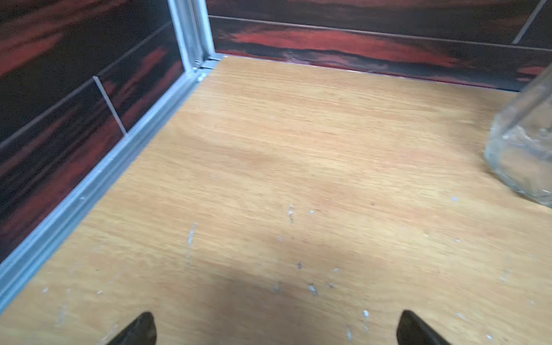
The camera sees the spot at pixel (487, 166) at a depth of 25 cm.
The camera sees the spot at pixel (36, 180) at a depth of 23 cm.
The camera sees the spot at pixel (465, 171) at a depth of 24 cm.
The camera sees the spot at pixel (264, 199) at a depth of 22 cm.
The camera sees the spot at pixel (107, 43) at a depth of 29 cm.
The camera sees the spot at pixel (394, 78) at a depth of 36 cm.
